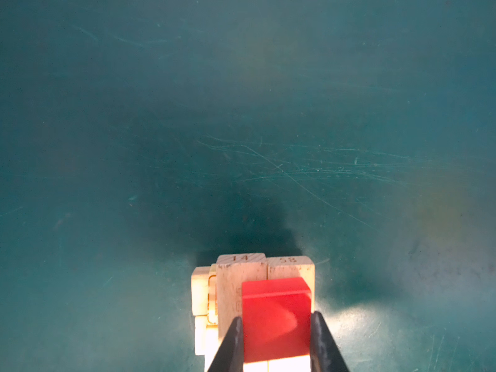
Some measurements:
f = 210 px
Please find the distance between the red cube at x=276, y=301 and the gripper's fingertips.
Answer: 1.2 centimeters.
